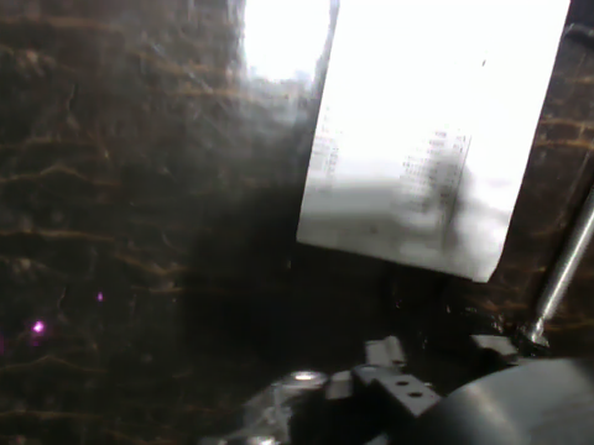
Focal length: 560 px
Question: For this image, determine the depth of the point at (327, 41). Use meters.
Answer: approximately 0.389 meters

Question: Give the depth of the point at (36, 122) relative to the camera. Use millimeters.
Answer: approximately 399 millimeters

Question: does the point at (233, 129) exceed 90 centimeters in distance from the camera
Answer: no

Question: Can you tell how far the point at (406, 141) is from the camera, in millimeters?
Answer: approximately 396 millimeters

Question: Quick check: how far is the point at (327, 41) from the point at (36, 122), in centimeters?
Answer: approximately 20.7 centimeters

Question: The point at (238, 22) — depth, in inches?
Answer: approximately 15.2 inches

